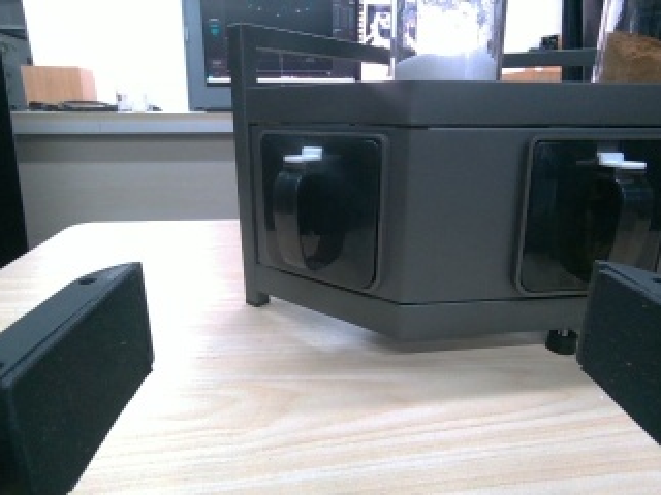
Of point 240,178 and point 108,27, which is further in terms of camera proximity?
point 108,27

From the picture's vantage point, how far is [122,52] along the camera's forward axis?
3.667m

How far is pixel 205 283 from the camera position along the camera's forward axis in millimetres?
341

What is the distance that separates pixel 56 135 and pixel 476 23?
5.312 ft

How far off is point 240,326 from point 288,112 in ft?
0.421

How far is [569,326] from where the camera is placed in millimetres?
239

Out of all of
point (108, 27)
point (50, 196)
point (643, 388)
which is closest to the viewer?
point (643, 388)

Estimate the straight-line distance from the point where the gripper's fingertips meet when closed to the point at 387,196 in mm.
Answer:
104

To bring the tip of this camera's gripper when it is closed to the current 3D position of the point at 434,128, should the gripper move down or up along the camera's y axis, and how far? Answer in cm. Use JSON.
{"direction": "up", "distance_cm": 6.1}

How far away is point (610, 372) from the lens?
0.089m

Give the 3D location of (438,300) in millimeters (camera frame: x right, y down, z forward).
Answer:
(54, 26, 225)

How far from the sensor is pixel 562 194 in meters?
0.215

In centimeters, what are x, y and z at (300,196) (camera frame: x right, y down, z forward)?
(-1.4, -2.4, 21.3)

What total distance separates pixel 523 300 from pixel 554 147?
0.078 metres

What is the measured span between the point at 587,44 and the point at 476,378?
1602 mm

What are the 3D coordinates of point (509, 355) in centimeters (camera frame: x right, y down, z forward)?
(9.7, 5.9, 24.4)

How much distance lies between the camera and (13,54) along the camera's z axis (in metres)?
3.819

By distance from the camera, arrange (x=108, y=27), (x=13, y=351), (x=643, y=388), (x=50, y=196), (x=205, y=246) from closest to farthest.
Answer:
1. (x=13, y=351)
2. (x=643, y=388)
3. (x=205, y=246)
4. (x=50, y=196)
5. (x=108, y=27)

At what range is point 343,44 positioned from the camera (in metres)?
0.321

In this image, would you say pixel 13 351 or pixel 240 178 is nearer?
pixel 13 351

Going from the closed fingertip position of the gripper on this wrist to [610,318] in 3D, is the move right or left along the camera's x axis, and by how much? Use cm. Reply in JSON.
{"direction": "right", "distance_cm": 4.8}

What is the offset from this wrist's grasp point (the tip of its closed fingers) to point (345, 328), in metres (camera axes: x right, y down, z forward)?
(0.002, 0.042, 0.158)

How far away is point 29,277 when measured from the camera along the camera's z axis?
34.9 cm

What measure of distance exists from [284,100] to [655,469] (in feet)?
0.740

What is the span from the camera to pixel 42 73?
3650 mm

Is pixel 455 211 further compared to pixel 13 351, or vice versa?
pixel 455 211

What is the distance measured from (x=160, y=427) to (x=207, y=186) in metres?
1.529
